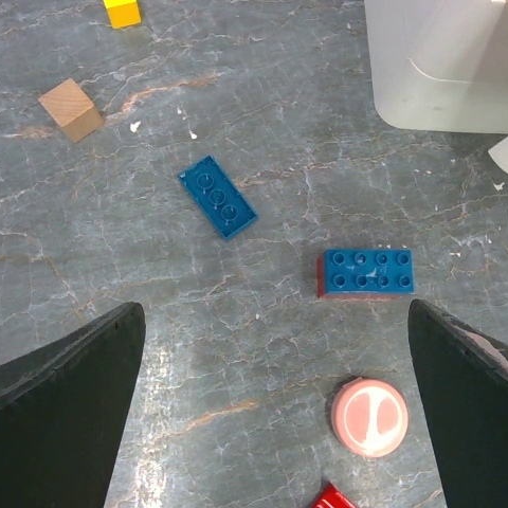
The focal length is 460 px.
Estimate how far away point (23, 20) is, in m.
0.382
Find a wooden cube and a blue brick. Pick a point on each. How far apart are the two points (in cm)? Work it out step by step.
Wooden cube: at (66, 101), depth ≈ 34.1 cm
Blue brick: at (231, 214), depth ≈ 35.9 cm
Difference in the image plane ≈ 14.8 cm
Depth difference = 35.9 − 34.1 = 1.8 cm
Straight-line distance = √(difference in the image plane² + depth difference²) = √(14.8² + 1.8²) = 14.9 cm
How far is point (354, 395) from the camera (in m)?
0.332
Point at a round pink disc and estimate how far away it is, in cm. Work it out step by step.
Location: (367, 406)
Opposite edges: (362, 455), (377, 380)
Size in pixels = √((377 − 362)² + (455 − 380)²) = 76 px
True size ≈ 5.4 cm
Distance from the camera = focal length × true size / size in pixels = 460 × 5.4 / 76 = 32.7 cm
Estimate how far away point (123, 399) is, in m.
0.128
